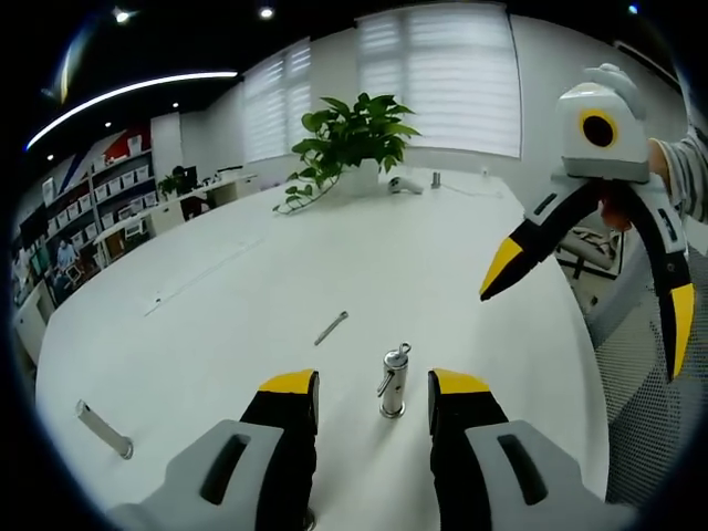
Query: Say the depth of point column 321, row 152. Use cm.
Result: 61.9cm
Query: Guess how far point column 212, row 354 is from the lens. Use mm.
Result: 191mm
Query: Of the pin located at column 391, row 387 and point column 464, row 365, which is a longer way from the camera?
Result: Point column 464, row 365
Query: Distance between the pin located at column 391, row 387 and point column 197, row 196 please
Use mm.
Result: 3910mm
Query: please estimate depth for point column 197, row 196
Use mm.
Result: 2735mm
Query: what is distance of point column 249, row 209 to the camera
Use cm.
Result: 72.5cm
